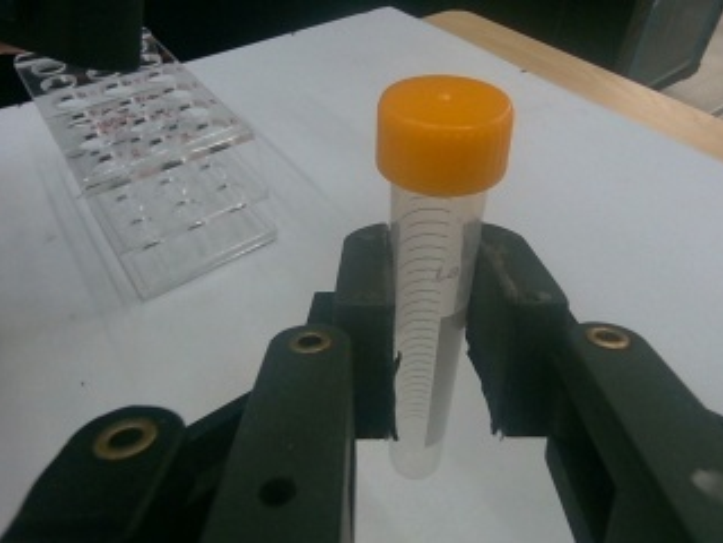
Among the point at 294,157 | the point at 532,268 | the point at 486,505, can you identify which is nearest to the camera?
the point at 532,268

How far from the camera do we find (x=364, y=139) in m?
0.361

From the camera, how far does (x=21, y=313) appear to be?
0.859ft

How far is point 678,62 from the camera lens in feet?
5.249

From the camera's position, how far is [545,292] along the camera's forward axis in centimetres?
7.5

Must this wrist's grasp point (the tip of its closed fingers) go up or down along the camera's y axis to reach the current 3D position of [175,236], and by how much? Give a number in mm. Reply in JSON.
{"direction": "up", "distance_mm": 24}

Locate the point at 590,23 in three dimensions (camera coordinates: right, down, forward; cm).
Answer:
(62.3, -67.2, 128.6)

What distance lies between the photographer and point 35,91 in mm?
282

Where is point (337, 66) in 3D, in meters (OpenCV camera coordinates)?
(-0.021, -0.185, 0.445)

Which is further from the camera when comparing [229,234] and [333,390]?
[229,234]

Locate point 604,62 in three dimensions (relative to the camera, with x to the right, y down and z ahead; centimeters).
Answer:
(69.0, -59.4, 134.4)

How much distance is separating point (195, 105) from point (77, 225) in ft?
0.371

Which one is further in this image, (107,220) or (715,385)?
(107,220)

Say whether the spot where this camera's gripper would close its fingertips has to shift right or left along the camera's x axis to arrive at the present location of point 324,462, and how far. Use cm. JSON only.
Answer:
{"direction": "left", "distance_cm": 2.1}

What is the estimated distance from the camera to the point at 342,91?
1.352 ft

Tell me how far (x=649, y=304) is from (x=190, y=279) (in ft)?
0.797

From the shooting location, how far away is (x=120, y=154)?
0.771 ft

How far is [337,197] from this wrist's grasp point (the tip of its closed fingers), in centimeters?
21.3

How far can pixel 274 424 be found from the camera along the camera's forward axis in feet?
0.191

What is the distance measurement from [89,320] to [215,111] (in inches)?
4.85

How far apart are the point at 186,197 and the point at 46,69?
4.72 inches

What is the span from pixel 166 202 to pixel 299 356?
0.755ft

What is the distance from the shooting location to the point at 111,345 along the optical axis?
0.245m

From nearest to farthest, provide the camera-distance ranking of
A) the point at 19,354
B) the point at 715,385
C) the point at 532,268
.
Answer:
the point at 532,268, the point at 715,385, the point at 19,354

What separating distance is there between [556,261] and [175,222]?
207 mm

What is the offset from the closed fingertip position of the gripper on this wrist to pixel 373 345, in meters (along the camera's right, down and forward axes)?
(-0.015, 0.005, -0.034)

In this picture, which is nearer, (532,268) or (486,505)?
(532,268)
